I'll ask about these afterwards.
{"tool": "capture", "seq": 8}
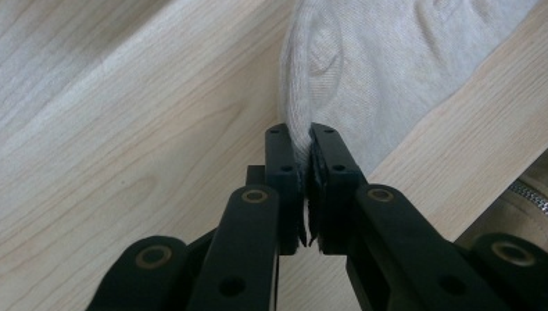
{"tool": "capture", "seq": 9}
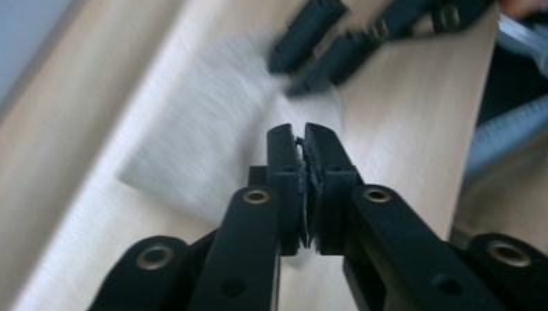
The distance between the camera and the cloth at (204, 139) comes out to 13.9 centimetres.
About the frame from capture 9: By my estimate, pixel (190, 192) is 13.4 centimetres from the camera.
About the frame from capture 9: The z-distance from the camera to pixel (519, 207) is 19.7 centimetres.
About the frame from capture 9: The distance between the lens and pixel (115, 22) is 14.6 centimetres.
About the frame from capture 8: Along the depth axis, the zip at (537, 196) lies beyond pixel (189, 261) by 12.2 centimetres.
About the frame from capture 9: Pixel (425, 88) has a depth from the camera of 16.8 centimetres.
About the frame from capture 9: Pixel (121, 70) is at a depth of 14.3 centimetres.
